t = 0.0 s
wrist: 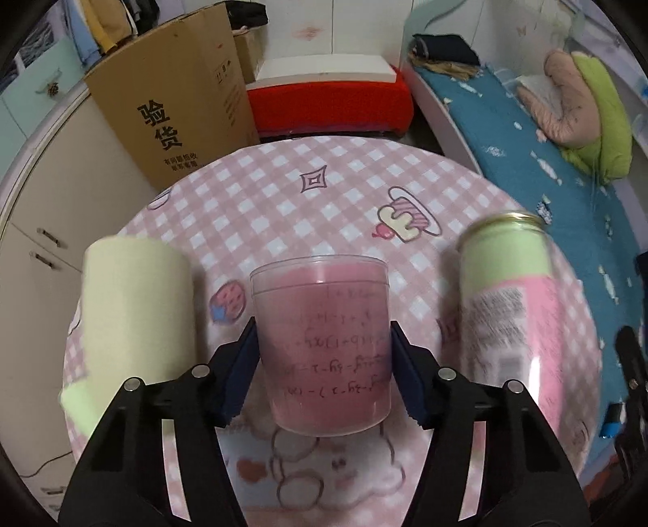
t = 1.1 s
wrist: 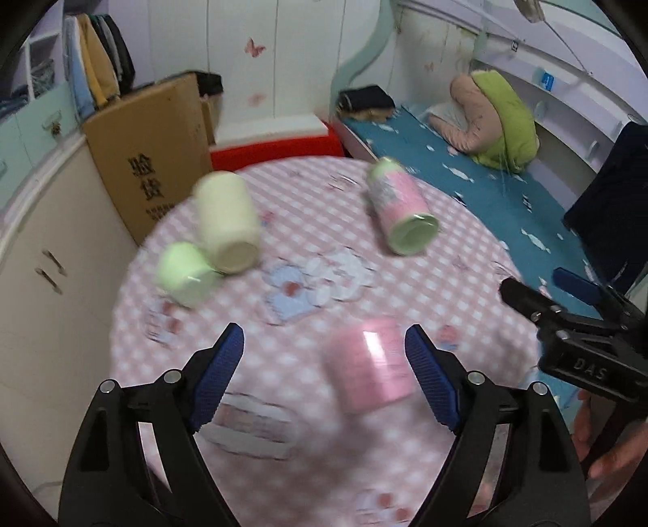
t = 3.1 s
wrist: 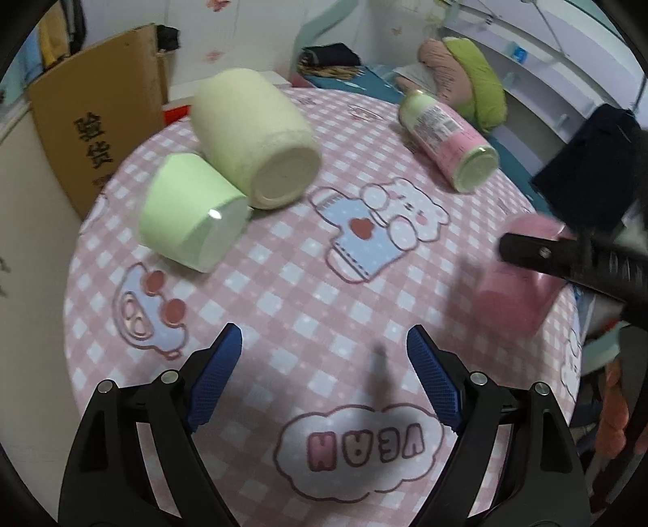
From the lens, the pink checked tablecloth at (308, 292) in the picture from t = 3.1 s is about 15 centimeters away.
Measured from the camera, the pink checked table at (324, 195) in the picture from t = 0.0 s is 19 centimeters away.
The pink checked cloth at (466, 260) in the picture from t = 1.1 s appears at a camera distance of 31 centimeters.
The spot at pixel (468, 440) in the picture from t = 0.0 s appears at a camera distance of 4 centimeters.
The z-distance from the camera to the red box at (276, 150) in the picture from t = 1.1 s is 124 centimeters.
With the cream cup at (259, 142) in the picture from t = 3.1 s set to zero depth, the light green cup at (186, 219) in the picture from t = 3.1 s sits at -2 centimeters.
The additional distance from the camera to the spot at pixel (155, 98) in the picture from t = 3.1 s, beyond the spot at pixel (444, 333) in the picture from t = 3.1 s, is 45 centimeters.
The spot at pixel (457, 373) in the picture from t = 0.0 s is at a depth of 7 centimeters.
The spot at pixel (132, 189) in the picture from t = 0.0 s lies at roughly 75 centimeters from the camera.
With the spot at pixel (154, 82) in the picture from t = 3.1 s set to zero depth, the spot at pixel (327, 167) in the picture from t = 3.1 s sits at -34 centimeters.
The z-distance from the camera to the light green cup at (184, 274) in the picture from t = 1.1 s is 21 centimeters.
